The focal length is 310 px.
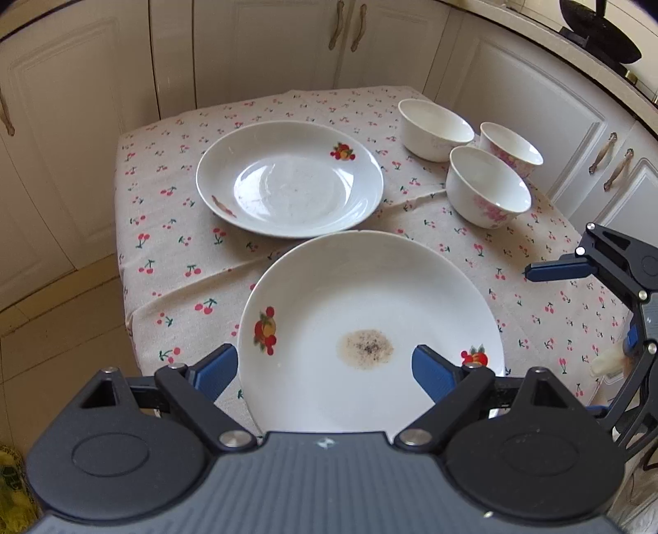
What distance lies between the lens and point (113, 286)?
784 mm

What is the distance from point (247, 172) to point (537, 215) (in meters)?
0.391

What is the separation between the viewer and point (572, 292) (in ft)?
0.944

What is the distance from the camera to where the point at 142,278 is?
0.225 meters

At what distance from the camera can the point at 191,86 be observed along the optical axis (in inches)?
20.65

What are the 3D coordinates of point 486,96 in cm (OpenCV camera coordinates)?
(48.2, -54.1, 71.2)

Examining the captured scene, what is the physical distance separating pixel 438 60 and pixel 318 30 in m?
0.467

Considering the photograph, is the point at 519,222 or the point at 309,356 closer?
the point at 309,356

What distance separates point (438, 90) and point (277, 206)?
90.3 centimetres

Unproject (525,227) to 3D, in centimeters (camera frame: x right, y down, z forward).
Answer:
(26.1, -6.4, 33.8)

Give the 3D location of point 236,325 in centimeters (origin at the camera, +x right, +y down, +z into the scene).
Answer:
(-6.7, 3.6, 21.9)

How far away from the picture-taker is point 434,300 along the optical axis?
22.3cm

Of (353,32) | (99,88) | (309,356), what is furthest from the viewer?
(353,32)

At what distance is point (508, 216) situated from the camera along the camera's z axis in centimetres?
27.3

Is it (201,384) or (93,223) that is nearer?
(201,384)

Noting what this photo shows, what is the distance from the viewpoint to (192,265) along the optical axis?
241 millimetres

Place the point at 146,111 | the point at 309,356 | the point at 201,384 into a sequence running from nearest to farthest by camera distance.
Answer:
1. the point at 201,384
2. the point at 309,356
3. the point at 146,111

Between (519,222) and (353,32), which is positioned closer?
(519,222)

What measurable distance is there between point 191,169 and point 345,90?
0.324m

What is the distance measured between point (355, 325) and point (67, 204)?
74.7cm

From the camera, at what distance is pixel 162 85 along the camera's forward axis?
1.583ft

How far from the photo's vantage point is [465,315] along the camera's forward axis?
21.0 centimetres

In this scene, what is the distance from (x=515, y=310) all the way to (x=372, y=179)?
0.195 m
